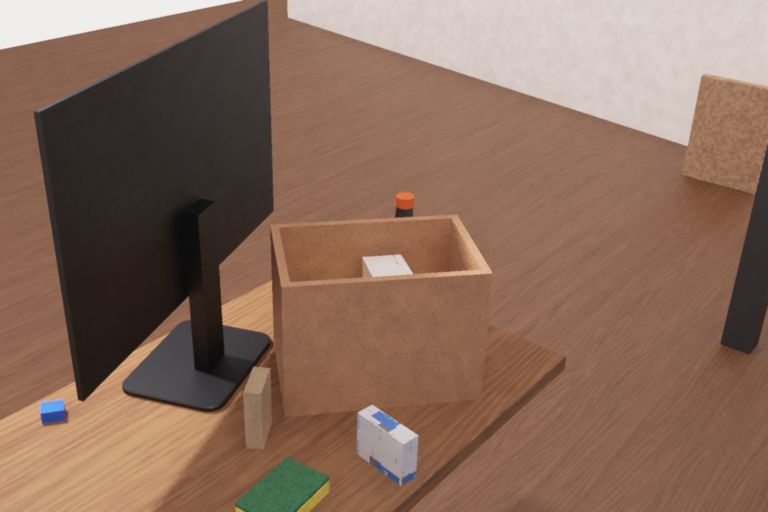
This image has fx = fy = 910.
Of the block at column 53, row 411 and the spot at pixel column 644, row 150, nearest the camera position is the block at column 53, row 411.
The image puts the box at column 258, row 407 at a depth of one hundred twenty-four centimetres.
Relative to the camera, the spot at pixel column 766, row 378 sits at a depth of two hundred seventy-three centimetres.
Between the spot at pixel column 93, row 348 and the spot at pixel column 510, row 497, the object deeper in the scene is the spot at pixel column 510, row 497.
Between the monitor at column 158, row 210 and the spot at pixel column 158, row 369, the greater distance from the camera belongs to the spot at pixel column 158, row 369.
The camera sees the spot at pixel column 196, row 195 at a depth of one hundred thirty-four centimetres.
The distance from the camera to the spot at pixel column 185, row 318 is two hundred ninety-four centimetres.
